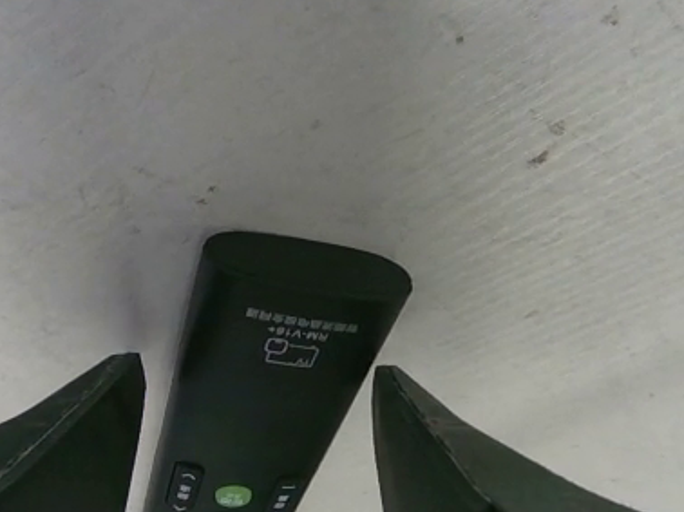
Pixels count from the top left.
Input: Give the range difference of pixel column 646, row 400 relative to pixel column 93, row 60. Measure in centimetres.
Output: 7.5
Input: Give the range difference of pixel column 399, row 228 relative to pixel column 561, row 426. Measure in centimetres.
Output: -5.0
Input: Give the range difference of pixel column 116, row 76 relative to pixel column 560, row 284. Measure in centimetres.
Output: -4.1
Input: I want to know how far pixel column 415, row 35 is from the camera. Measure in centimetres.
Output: 11.2
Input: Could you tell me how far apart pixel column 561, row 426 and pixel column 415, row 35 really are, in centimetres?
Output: 11.7
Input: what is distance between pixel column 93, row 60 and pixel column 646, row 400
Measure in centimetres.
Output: 15.2
